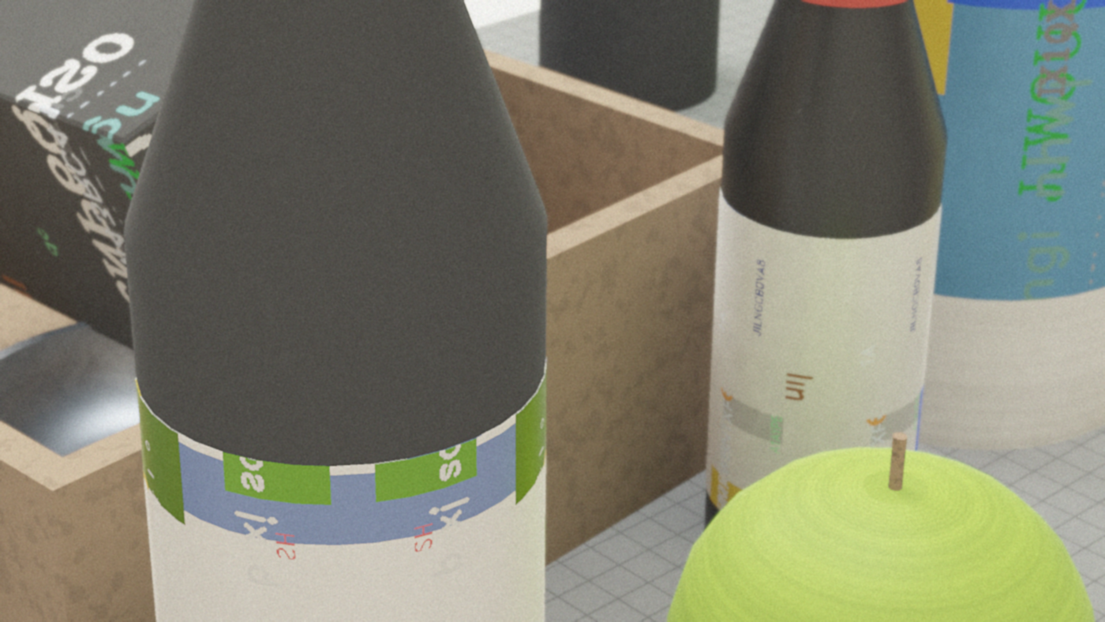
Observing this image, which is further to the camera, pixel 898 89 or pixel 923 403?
pixel 923 403

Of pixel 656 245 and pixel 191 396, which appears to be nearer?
pixel 191 396

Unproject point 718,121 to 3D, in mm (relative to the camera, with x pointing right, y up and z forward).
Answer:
(53, 61, 710)

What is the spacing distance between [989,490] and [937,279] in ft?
0.435

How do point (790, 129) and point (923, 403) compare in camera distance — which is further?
point (923, 403)

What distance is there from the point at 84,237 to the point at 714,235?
0.138 meters

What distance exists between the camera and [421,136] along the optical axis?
0.948 ft

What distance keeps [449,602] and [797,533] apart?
0.268 feet

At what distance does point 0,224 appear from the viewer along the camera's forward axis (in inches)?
20.43

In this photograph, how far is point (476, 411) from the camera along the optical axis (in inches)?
11.96

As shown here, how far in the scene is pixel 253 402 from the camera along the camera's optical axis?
0.295 metres

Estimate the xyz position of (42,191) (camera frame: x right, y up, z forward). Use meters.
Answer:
(-0.111, 0.026, 0.480)

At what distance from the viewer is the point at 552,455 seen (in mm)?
471

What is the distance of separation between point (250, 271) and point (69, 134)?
169mm

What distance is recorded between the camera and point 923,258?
0.443 metres

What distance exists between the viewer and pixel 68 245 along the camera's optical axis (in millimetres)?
491

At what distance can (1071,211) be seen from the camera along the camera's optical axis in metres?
0.502

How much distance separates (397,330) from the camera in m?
0.291

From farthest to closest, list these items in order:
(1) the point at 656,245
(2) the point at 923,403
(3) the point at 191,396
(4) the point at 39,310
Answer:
(4) the point at 39,310
(2) the point at 923,403
(1) the point at 656,245
(3) the point at 191,396

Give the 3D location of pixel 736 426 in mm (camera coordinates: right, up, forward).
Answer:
(39, -24, 462)

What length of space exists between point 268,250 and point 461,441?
0.039 metres

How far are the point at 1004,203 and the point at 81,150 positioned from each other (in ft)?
0.671

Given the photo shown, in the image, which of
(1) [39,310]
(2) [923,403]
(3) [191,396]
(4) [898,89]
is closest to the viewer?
(3) [191,396]
